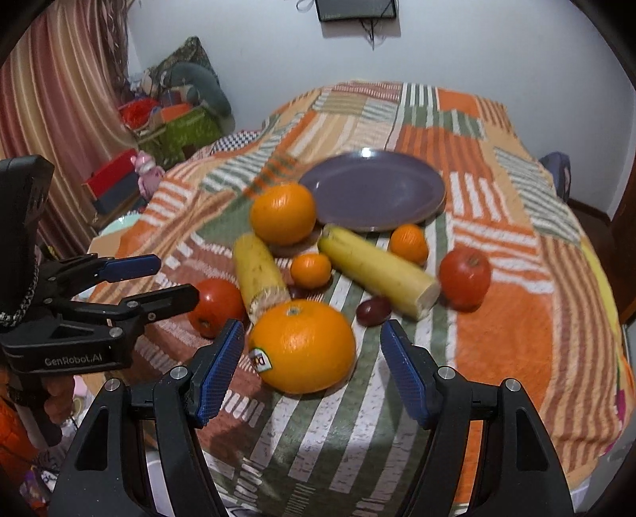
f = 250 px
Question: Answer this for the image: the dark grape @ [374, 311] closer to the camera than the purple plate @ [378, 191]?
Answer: yep

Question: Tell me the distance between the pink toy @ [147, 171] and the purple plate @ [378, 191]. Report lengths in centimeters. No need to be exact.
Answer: 93 centimeters or so.

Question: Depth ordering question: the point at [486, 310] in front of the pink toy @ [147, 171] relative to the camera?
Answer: yep

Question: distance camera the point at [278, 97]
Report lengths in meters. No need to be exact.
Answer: It's about 1.27 meters away.

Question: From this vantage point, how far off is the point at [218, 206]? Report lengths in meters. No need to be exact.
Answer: Maybe 0.33 meters.

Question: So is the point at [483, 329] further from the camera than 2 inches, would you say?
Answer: yep

